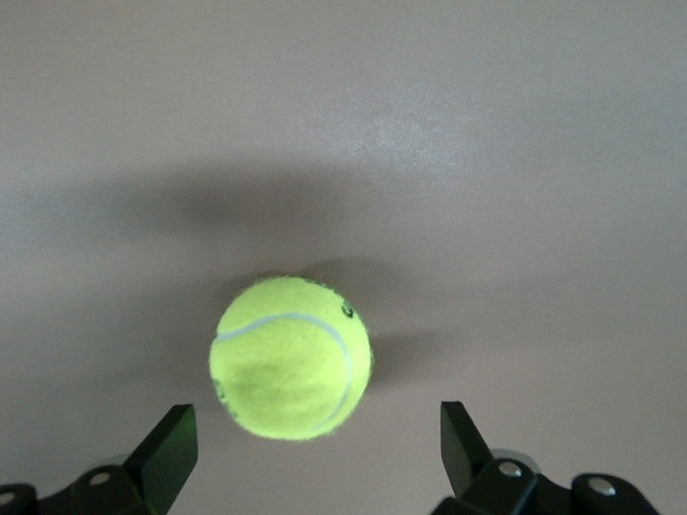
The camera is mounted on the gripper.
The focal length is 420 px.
<question>Which is nearer to the camera, would you say: the spot at (84, 444) or the yellow-green tennis ball near (293, 356)? Return JSON.</question>
<answer>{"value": "yellow-green tennis ball near (293, 356)"}</answer>
<question>distance camera the spot at (361, 223)
Give it in inches. A rough figure will do. Return JSON.</question>
<answer>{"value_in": 8}</answer>
<question>What is the Euclidean distance between the yellow-green tennis ball near (293, 356) and the spot at (57, 321) (inches)? A rough figure will do. Return JSON.</question>
<answer>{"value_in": 5}</answer>
